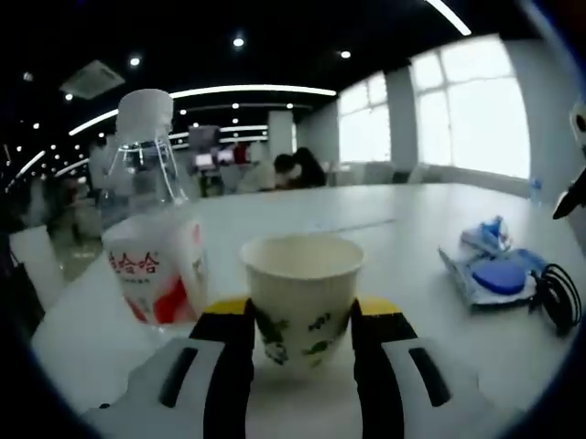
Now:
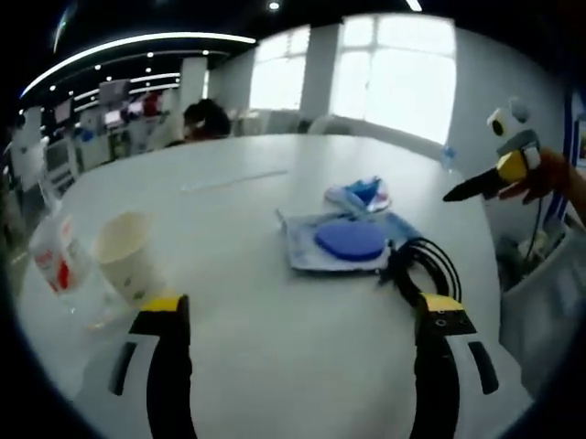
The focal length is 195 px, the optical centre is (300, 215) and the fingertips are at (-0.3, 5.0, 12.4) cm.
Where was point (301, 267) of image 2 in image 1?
[479, 302]
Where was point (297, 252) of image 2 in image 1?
[471, 289]
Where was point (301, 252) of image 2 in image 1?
[473, 289]
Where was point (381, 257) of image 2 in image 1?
[525, 288]
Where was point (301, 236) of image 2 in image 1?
[467, 275]
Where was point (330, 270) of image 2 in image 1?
[500, 302]
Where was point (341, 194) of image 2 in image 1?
[478, 235]
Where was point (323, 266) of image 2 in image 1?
[495, 300]
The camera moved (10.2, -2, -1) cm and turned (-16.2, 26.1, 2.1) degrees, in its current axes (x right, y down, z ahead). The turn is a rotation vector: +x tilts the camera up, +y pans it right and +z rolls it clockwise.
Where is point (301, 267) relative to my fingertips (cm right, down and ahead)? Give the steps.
In image 1: (479, 302)
Lens distortion: too large to triangulate
Depth by eye ≈ 20.0 cm
Right of the camera ≈ 0.1 cm
Down from the camera ≈ 5.5 cm
Offset = (right, down, depth) - fingertips = (0.1, 5.5, 20.0) - (-0.3, 5.0, 12.4) = (0.4, 0.5, 7.6) cm
Between the fingers? no
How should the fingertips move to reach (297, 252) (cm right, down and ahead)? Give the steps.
In image 1: (471, 289)
Lens distortion: too large to triangulate
Depth by eye ≈ 22.0 cm
Right of the camera = (x - centre x) × depth / focal length = (297 - 300) × 22.0 / 195 = -0.3 cm
Down from the camera = (y - centre y) × depth / focal length = (252 - 215) × 22.0 / 195 = 4.2 cm
Offset = (right, down, depth) - fingertips = (-0.3, 4.2, 22.0) - (-0.3, 5.0, 12.4) = (0.0, -0.8, 9.6) cm
Between the fingers? no
